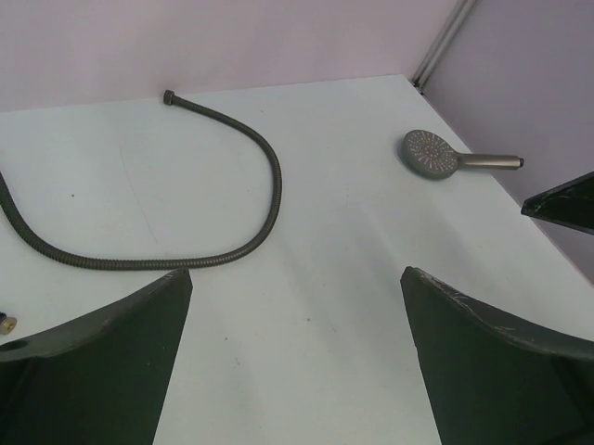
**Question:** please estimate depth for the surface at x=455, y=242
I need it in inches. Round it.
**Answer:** about 24 inches

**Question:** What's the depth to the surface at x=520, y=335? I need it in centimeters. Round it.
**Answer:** about 8 centimeters

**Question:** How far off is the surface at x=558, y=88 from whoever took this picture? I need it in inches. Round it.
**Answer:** about 27 inches

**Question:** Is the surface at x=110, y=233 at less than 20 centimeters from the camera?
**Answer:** no

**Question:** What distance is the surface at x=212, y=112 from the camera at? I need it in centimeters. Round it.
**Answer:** about 63 centimeters

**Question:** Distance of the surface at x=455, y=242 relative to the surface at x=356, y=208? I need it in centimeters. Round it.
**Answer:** about 18 centimeters

